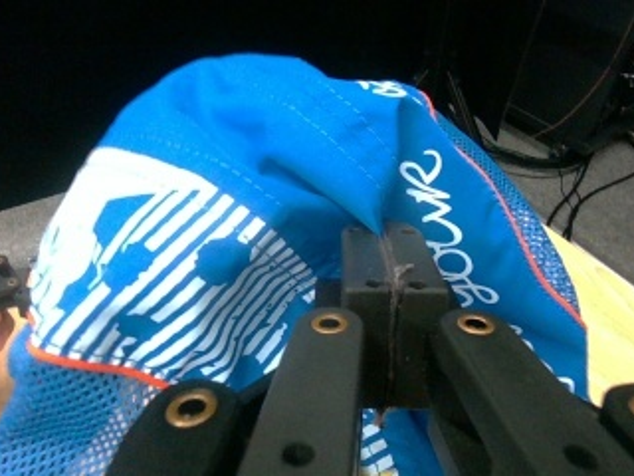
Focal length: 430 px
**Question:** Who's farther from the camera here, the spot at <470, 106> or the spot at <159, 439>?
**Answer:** The spot at <470, 106>.

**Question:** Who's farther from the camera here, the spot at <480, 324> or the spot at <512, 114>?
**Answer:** The spot at <512, 114>.

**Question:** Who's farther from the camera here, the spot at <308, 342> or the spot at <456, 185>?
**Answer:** The spot at <456, 185>.

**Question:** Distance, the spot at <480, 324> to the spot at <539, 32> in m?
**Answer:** 1.509 m.

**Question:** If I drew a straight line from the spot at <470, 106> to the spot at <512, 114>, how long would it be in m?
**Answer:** 0.151 m.

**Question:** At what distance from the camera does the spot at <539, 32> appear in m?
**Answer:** 1.275 m.

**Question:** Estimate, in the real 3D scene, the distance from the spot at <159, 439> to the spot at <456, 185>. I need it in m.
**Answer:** 0.110 m.

